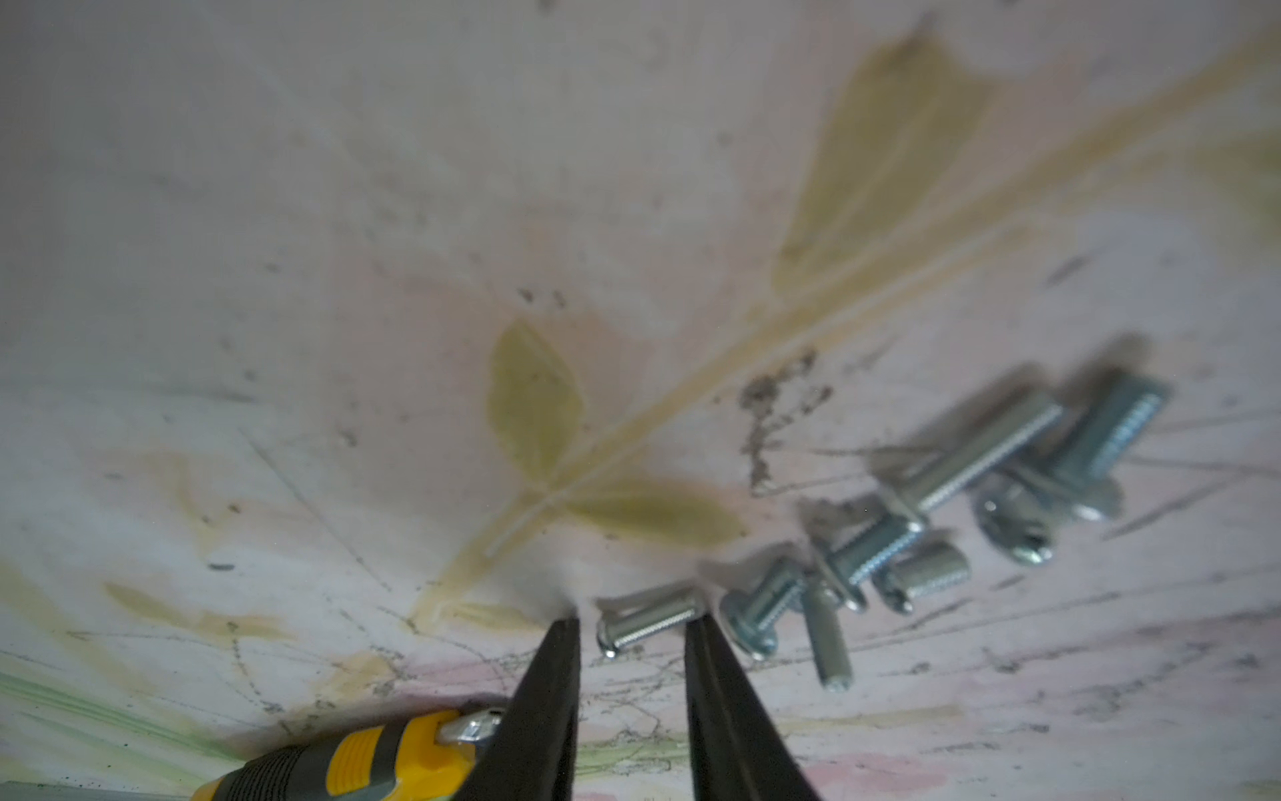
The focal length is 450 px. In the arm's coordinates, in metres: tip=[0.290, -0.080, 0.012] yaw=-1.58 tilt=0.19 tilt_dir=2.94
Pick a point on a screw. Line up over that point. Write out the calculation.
Screw: pixel (682, 607)
Spot straight below the gripper: (633, 644)
Gap right in the image ≈ 0.010 m
Gap up in the image ≈ 0.011 m
Image right, in the arm's axes = (cos(yaw), sin(yaw)) = (cos(-1.58), sin(-1.58)) = (-0.009, -1.000)
Image up, in the arm's axes = (-sin(yaw), cos(yaw)) = (1.000, -0.009)
Move = gap right · image right + gap up · image up = 0.010 · (-0.009, -1.000) + 0.011 · (1.000, -0.009) = (0.011, -0.010) m
Target = tip + move = (0.290, -0.080) + (0.011, -0.010) = (0.301, -0.090) m
Length of the move = √(0.011² + (-0.010)²) = 0.015 m
Already lined up (within 0.02 m)? 0.015 < 0.02, so yes
